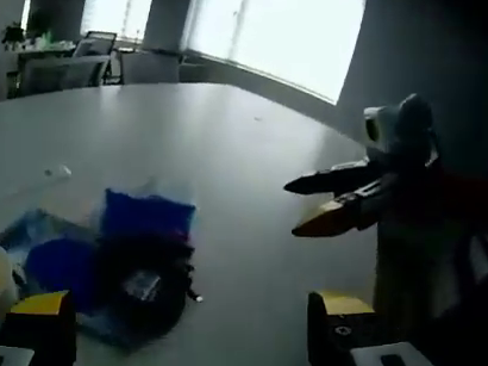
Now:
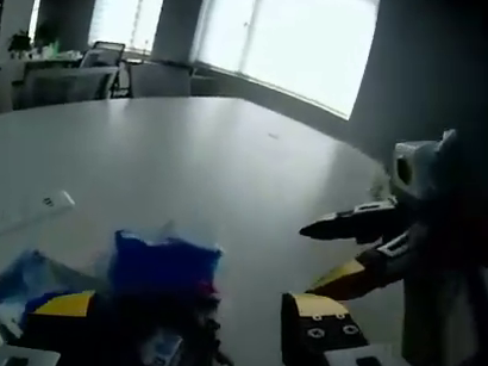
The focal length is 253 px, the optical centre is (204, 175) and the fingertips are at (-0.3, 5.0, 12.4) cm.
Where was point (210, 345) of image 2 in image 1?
[183, 285]
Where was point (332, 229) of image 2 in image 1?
[312, 185]
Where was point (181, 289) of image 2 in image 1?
[159, 235]
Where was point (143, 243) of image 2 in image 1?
[128, 197]
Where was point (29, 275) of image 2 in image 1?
[32, 229]
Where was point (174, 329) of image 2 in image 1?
[152, 271]
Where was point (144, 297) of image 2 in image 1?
[129, 242]
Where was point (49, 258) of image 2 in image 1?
[50, 214]
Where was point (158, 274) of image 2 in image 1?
[141, 223]
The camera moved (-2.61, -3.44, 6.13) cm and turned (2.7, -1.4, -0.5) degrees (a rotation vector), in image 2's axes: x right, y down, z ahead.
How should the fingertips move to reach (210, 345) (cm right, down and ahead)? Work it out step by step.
Same point in image 1: (183, 285)
Lens distortion: too large to triangulate
Depth ≈ 23.5 cm
Right of the camera ≈ 0.6 cm
Down from the camera ≈ 18.7 cm
Offset = (right, down, depth) − fingertips = (0.6, 18.7, 23.5) − (-0.3, 5.0, 12.4) = (0.9, 13.7, 11.1) cm
Between the fingers? no
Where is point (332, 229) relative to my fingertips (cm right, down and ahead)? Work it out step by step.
Same point in image 1: (312, 185)
Lens distortion: too large to triangulate
Depth ≈ 28.3 cm
Right of the camera ≈ 16.0 cm
Down from the camera ≈ 6.7 cm
Offset = (right, down, depth) − fingertips = (16.0, 6.7, 28.3) − (-0.3, 5.0, 12.4) = (16.3, 1.7, 15.9) cm
Between the fingers? no
